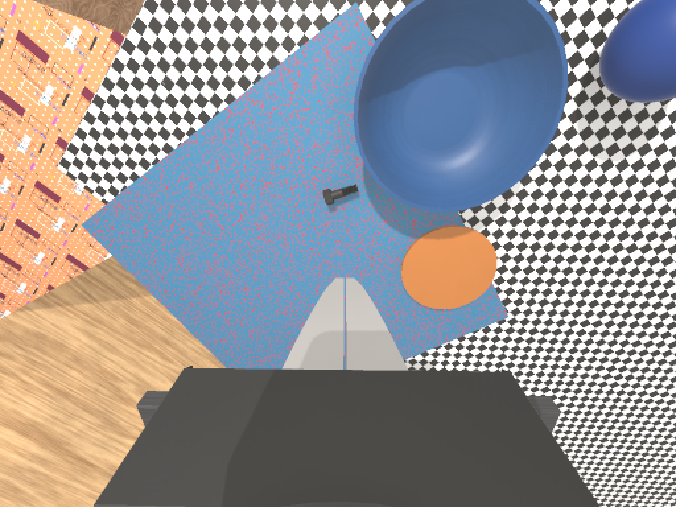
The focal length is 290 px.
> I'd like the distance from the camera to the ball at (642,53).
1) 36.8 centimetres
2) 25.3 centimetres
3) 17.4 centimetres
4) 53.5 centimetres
3
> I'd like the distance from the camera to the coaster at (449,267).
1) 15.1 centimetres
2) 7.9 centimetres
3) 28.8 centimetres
3
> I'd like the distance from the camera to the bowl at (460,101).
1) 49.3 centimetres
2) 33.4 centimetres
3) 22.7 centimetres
3
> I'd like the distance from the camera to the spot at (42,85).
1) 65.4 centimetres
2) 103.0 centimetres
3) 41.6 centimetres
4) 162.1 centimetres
2
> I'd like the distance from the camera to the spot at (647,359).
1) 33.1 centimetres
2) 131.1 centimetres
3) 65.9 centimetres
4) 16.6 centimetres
1
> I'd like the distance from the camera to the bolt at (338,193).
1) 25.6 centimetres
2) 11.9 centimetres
1
